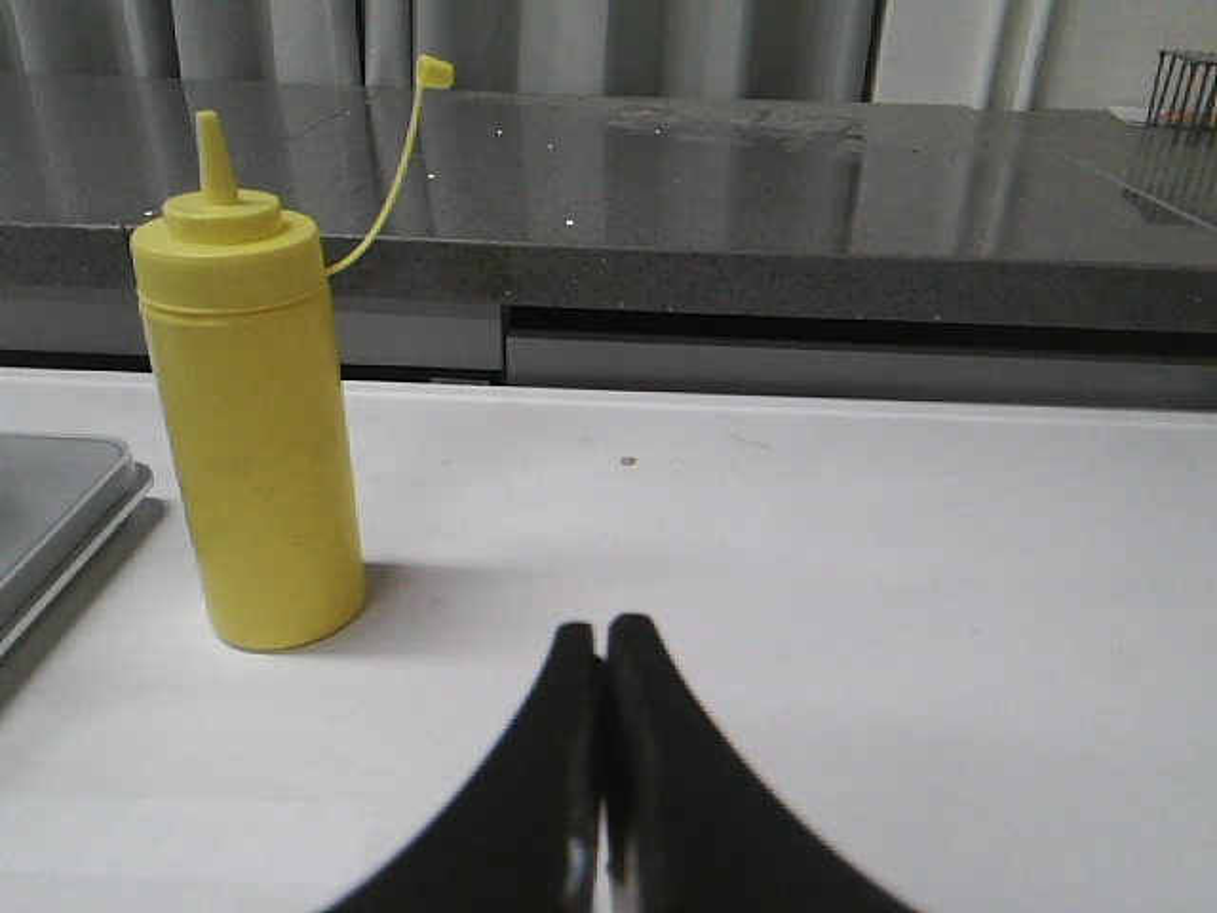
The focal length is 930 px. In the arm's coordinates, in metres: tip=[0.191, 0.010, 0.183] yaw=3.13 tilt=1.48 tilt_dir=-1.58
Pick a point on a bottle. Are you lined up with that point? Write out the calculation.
Bottle: pixel (231, 274)
Spot straight below the gripper: below the image
Gap right in the image ≈ -0.123 m
Gap up in the image ≈ 0.202 m
Image right, in the arm's axes = (cos(yaw), sin(yaw)) = (cos(3.13), sin(3.13)) = (-1.000, 0.012)
Image up, in the arm's axes = (-sin(yaw), cos(yaw)) = (-0.012, -1.000)
Move = gap right × image right + gap up × image up = -0.123 × (-1.000, 0.012) + 0.202 × (-0.012, -1.000) = (0.121, -0.203) m
New position = tip + move = (0.191, 0.010) + (0.121, -0.203) = (0.312, -0.193) m
Distance to move = √(0.121² + (-0.203)²) = 0.236 m
Lined up (within 0.02 m)? 0.236 ≥ 0.02, so no
